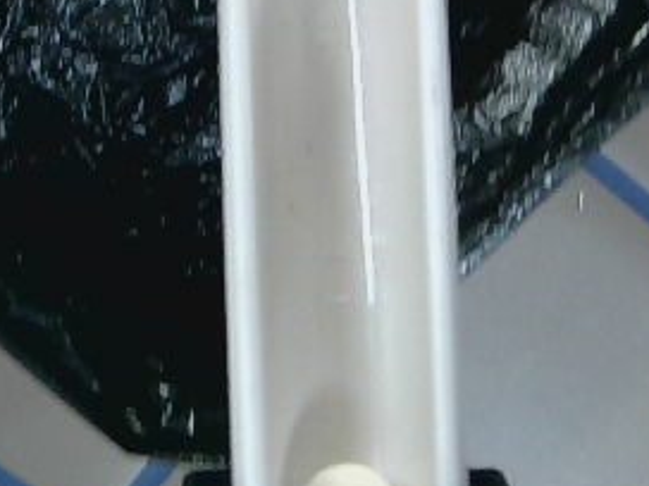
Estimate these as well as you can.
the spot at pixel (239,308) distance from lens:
5.9 inches
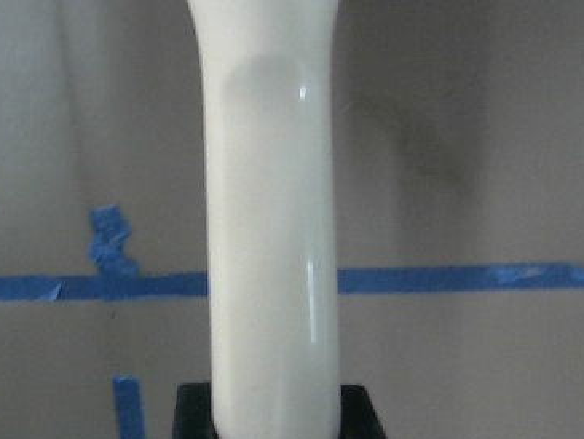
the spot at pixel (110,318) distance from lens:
10.2 inches
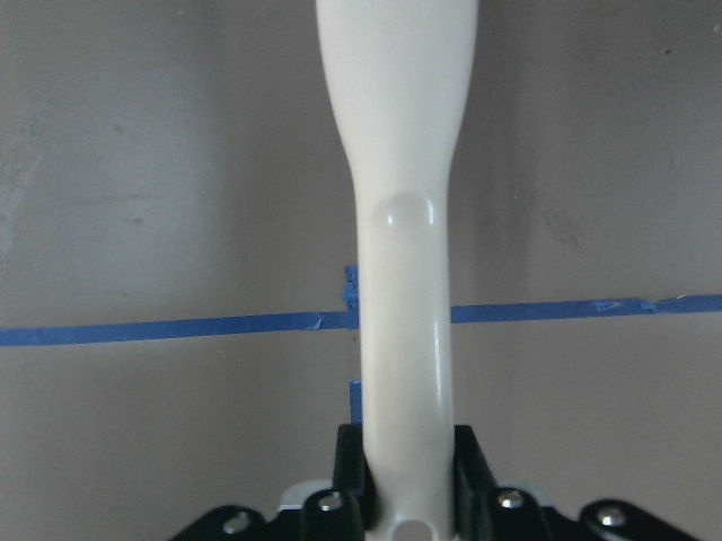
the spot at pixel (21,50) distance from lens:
9.2 inches
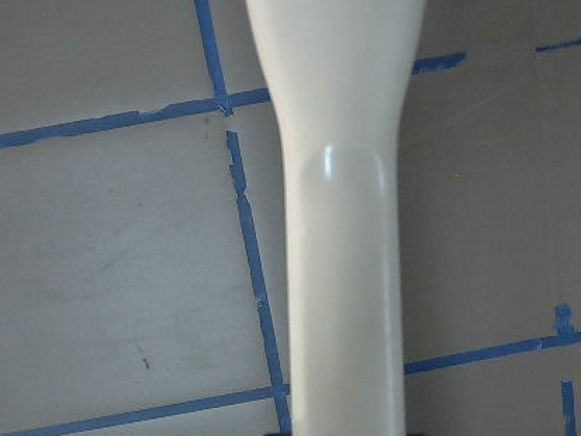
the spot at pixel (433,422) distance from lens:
21.5 inches
